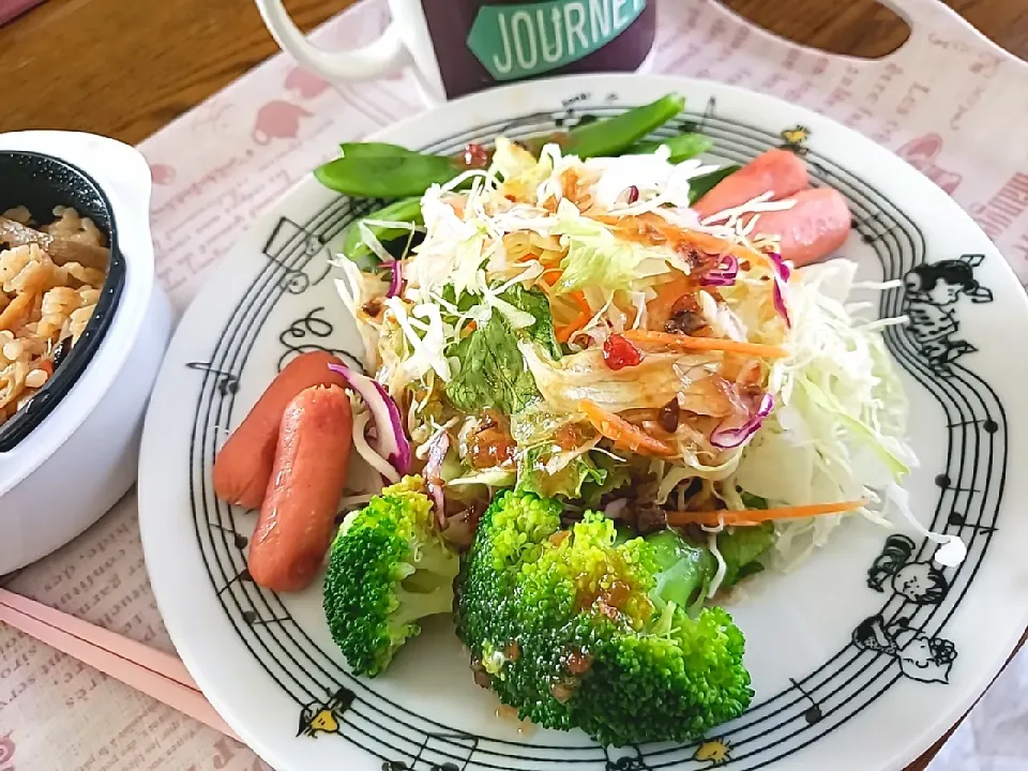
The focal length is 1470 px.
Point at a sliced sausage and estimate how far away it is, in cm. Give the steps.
Position in the image: (303, 490)
Endpoints: (277, 589), (329, 388)
Apparent size = sqrt((329 - 277)^2 + (589 - 388)^2) = 208 px
Real size: about 5.4 cm
Distance = focal length * real size / apparent size = 1470 * 5.4 / 208 = 38.2 cm
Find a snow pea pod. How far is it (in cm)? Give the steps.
Position in the image: (386, 174)
Endpoints: (316, 177), (460, 170)
Apparent size = sqrt((460 - 316)^2 + (177 - 170)^2) = 144 px
Real size: about 4.4 cm
Distance = focal length * real size / apparent size = 1470 * 4.4 / 144 = 44.9 cm
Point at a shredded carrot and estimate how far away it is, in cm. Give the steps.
Position in the image: (759, 515)
Endpoints: (667, 522), (866, 504)
Apparent size = sqrt((866 - 667)^2 + (522 - 504)^2) = 200 px
Real size: about 5.1 cm
Distance = focal length * real size / apparent size = 1470 * 5.1 / 200 = 37.5 cm
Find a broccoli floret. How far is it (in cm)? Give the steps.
Position in the image: (595, 626)
Endpoints: (467, 556), (743, 710)
Apparent size = sqrt((743 - 467)^2 + (710 - 556)^2) = 316 px
Real size: about 7.4 cm
Distance = focal length * real size / apparent size = 1470 * 7.4 / 316 = 34.4 cm
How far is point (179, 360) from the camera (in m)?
0.418
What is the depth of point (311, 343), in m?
0.429
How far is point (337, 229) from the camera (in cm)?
44.9
